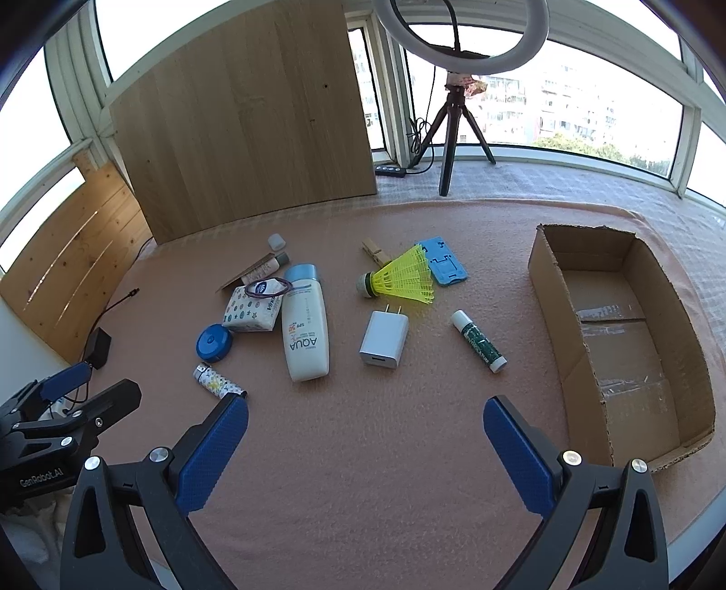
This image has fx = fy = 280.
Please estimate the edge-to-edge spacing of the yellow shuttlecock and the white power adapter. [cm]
2
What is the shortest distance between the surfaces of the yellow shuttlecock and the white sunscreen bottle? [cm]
4
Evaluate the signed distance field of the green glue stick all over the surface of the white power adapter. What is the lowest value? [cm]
4
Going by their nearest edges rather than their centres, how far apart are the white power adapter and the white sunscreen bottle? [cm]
3
